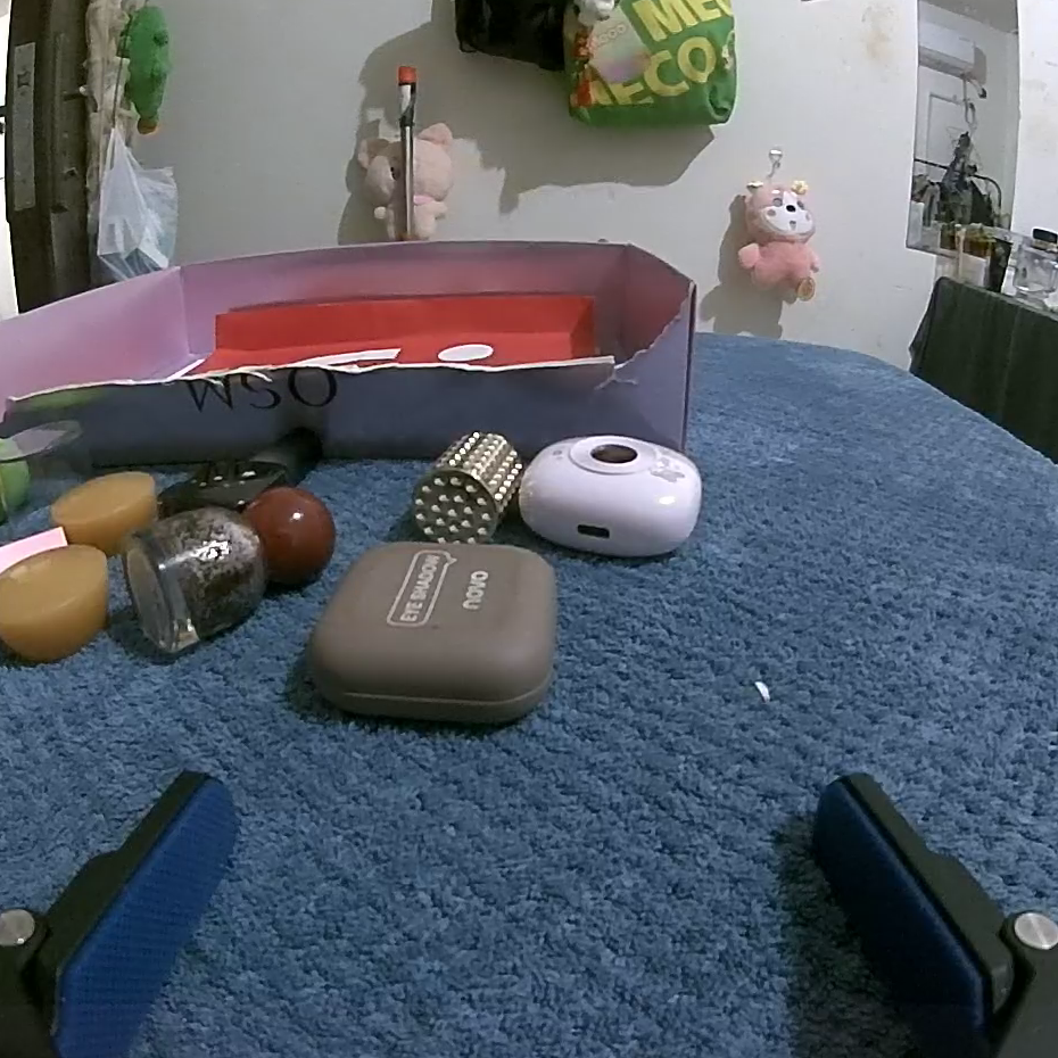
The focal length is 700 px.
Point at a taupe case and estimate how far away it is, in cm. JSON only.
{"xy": [444, 634], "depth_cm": 13.0}
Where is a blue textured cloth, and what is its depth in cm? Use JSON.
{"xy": [538, 988], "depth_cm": 8.7}
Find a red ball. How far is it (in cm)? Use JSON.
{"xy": [292, 520], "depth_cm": 16.7}
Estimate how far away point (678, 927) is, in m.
0.095
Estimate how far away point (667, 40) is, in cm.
95.1
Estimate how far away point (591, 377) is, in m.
0.230
